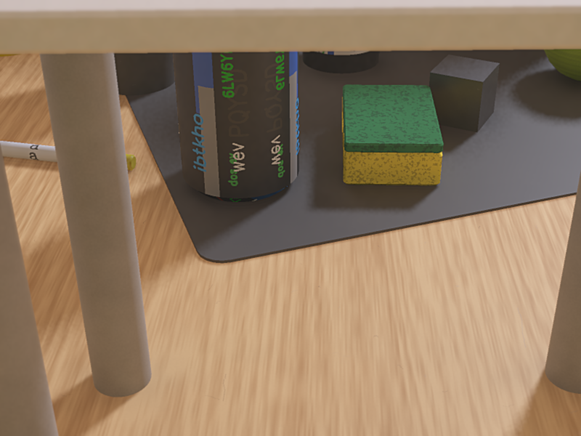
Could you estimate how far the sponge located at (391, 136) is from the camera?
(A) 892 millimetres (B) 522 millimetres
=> B
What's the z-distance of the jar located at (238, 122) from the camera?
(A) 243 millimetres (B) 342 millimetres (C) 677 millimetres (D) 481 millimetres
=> D
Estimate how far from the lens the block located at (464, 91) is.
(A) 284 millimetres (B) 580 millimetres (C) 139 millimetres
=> B
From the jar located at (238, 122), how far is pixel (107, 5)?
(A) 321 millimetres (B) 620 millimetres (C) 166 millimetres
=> A
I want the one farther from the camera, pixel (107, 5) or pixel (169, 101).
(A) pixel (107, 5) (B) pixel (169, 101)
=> B
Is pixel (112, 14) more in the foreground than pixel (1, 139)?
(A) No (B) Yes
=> B
